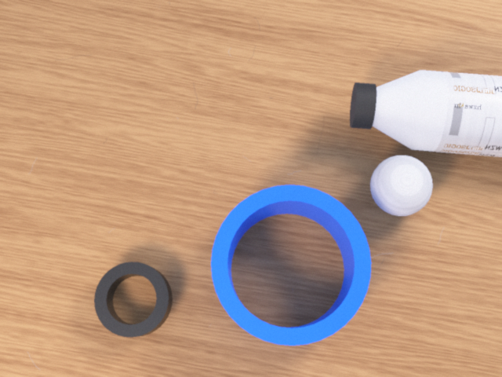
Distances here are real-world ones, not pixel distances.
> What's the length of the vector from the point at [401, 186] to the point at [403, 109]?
1.9 inches
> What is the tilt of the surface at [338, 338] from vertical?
90°
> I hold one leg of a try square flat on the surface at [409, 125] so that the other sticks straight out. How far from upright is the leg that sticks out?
51°
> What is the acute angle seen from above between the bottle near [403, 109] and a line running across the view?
5°
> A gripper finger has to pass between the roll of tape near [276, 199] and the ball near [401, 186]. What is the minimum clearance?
0.9 inches
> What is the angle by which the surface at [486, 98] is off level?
4°
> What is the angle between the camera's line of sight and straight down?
12°
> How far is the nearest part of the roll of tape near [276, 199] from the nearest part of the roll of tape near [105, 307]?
1.2 inches
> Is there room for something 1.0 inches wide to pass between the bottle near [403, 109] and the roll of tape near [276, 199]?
yes
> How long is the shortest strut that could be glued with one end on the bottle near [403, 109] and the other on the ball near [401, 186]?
0.2 inches
